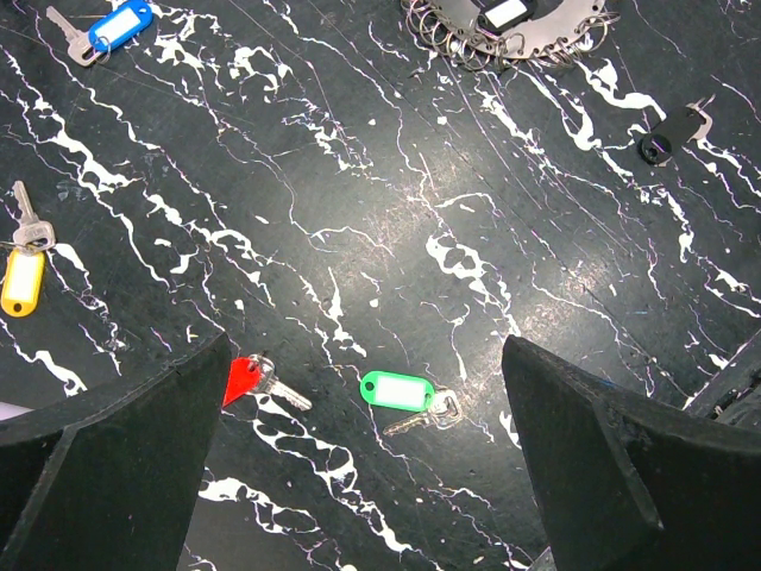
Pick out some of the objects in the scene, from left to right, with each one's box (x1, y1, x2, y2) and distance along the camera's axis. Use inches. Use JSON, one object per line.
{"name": "key with yellow tag", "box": [0, 249, 45, 318], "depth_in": 12.2}
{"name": "key with blue tag", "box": [88, 0, 153, 52], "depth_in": 12.9}
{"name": "key with red tag", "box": [224, 354, 312, 410], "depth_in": 12.1}
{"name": "key with green tag", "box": [360, 371, 435, 412], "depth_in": 12.1}
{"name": "round metal key holder", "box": [401, 0, 620, 71], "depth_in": 12.9}
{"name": "key with black tag", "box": [639, 98, 712, 165], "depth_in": 12.9}

